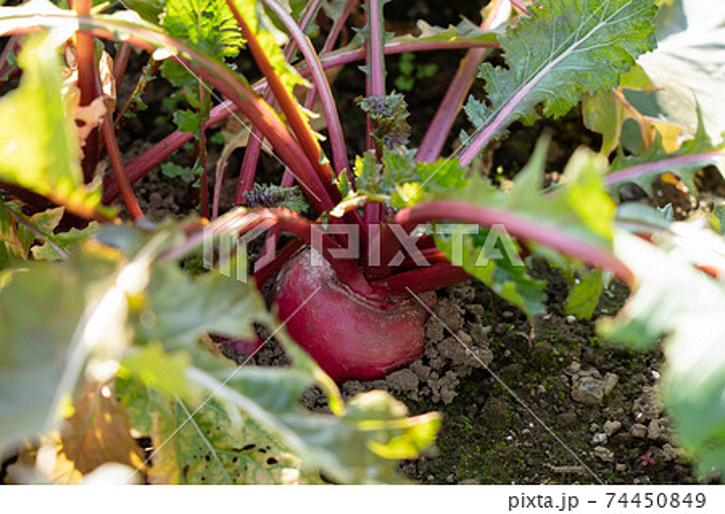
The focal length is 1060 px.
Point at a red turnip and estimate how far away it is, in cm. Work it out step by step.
Pixel: (348, 321)
Edges: (276, 287), (419, 355)
Apparent size = √((419 − 276)² + (355 − 287)²) = 158 px
Real size ≈ 9.5 cm
Distance from the camera = focal length × real size / apparent size = 1060 × 9.5 / 158 = 63.7 cm
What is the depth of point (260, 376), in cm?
45.5
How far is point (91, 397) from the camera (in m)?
0.524
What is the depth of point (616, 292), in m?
0.750
